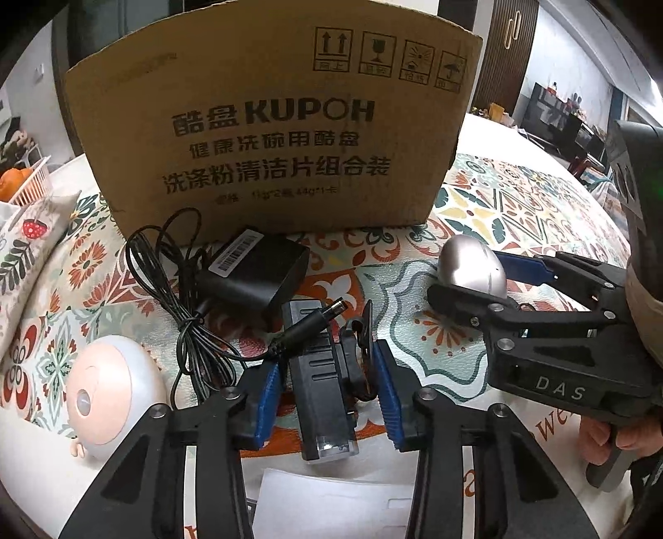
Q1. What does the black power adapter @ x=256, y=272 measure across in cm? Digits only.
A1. 4.4

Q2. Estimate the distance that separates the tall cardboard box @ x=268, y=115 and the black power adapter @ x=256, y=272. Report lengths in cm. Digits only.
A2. 7.7

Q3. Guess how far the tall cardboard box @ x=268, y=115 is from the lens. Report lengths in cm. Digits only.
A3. 10.0

